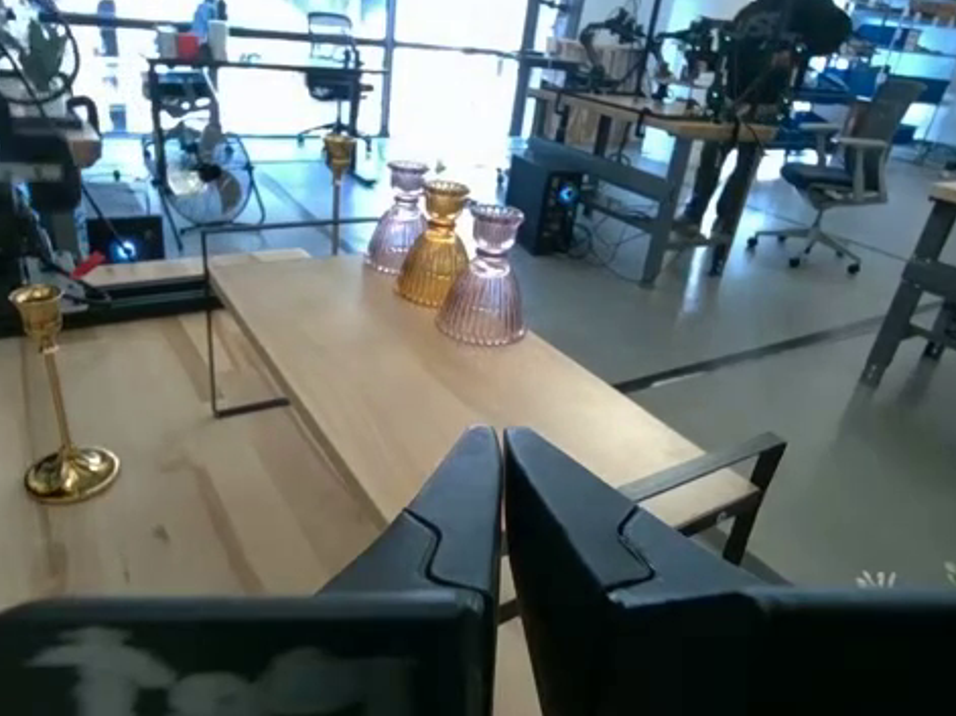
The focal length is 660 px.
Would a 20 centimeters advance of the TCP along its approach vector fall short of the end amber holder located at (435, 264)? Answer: yes
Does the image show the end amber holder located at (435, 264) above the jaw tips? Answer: yes
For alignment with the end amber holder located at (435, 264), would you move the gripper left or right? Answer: left
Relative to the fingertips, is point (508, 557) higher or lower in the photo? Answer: lower
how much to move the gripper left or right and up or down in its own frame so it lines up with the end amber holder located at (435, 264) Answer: left: 2.4 centimeters, down: 6.8 centimeters
